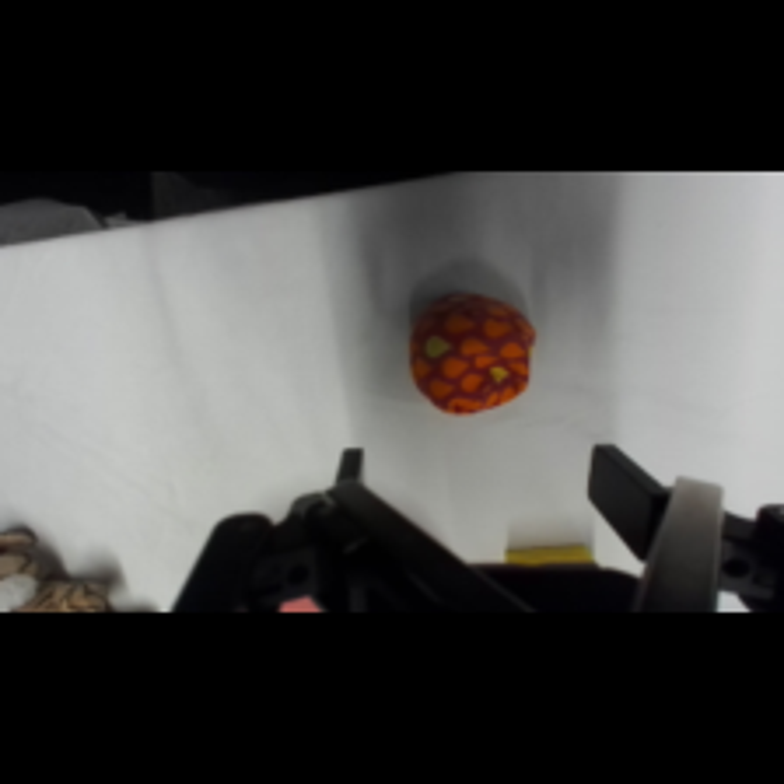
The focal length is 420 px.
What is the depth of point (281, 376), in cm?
26.8
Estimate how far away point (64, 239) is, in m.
0.252
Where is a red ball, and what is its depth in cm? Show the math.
Location: (470, 351)
Endpoints: (411, 355), (530, 355)
Apparent span = 530 - 411 = 119 px
Real span: about 6.1 cm
Depth = focal length * real span / apparent span = 420 * 6.1 / 119 = 21.5 cm
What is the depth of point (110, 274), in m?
0.256
